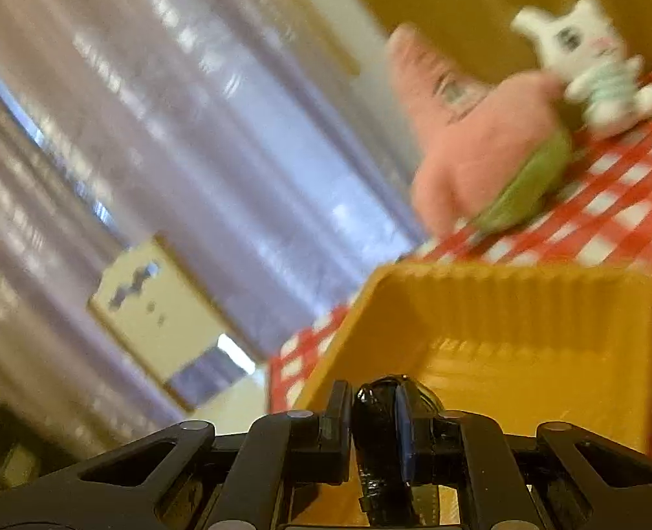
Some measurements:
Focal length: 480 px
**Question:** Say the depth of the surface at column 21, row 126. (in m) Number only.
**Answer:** 1.27

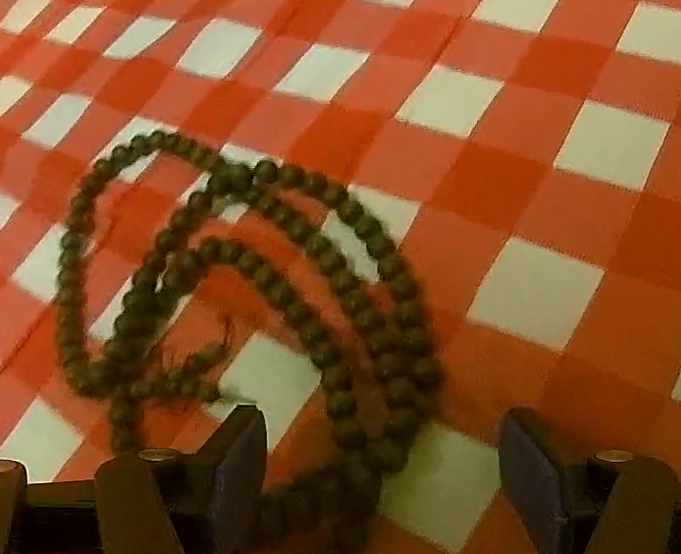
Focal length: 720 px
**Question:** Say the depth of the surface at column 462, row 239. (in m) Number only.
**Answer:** 0.20

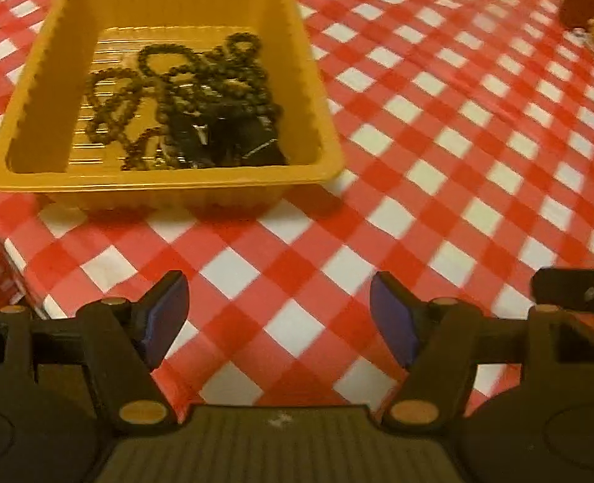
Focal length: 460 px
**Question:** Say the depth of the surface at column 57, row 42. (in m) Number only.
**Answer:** 0.31

